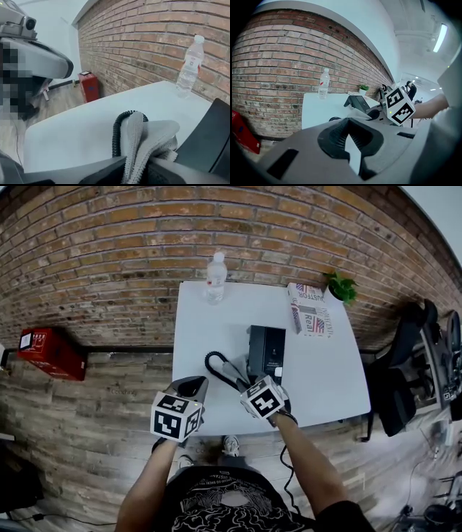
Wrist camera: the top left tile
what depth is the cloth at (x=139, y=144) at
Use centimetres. 8.4
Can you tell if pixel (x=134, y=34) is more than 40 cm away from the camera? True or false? True.
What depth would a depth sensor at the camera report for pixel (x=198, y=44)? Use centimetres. 20.4
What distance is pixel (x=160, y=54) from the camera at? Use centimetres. 45.8
